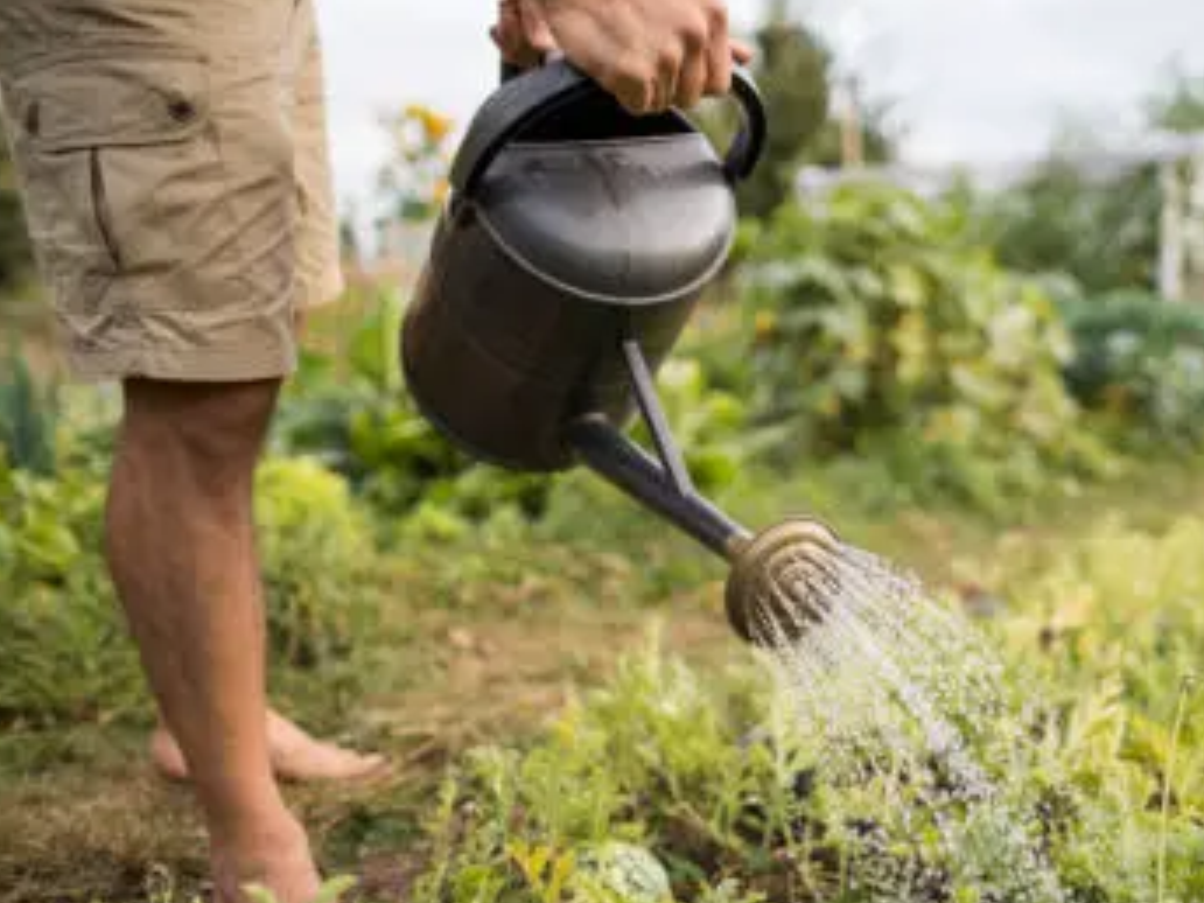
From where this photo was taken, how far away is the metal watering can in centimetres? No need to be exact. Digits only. 124
